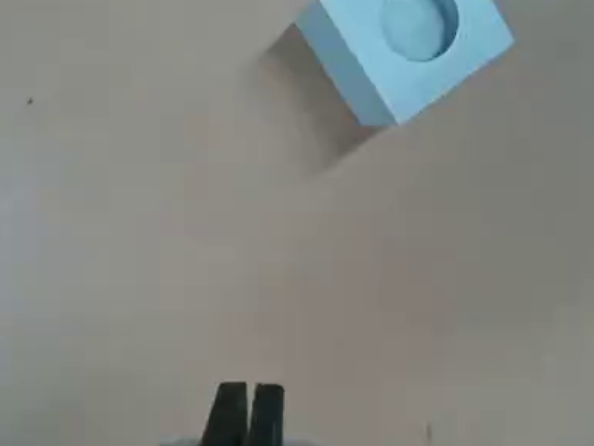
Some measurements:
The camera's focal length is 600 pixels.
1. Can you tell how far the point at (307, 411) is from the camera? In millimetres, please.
Approximately 474 mm.
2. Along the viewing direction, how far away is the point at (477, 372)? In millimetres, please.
Approximately 493 mm.
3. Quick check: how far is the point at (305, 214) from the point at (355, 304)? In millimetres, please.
Approximately 81 mm.
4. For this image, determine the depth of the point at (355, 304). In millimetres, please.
Approximately 466 mm.
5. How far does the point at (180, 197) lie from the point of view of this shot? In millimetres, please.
Approximately 432 mm.
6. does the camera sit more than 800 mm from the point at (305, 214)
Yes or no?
No.
